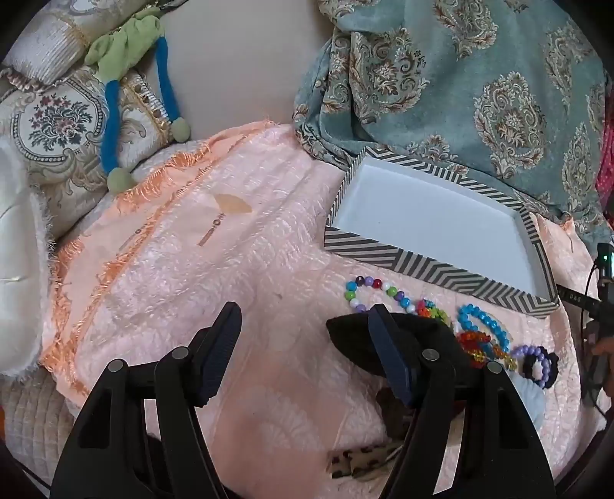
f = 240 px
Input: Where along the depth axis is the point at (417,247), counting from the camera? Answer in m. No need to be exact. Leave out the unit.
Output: 0.26
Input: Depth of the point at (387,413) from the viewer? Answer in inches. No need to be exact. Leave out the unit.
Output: 5
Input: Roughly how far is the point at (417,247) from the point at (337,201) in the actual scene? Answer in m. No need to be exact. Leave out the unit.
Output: 0.11
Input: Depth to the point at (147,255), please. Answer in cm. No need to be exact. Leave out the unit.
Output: 25
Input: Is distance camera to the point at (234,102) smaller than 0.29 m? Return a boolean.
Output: false
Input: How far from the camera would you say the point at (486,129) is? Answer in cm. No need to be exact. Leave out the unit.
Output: 32
